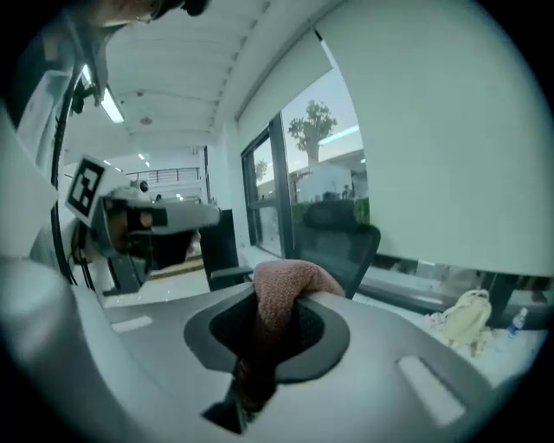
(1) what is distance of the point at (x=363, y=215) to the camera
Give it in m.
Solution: 0.647 m.
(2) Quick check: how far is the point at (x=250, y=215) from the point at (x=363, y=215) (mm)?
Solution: 1793 mm.
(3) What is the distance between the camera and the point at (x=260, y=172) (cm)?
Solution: 178.1 cm.
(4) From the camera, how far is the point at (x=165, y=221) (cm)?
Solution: 10.9 cm.
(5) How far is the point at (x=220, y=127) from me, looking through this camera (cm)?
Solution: 210.9 cm.
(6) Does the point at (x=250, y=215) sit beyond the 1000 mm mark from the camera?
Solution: Yes.
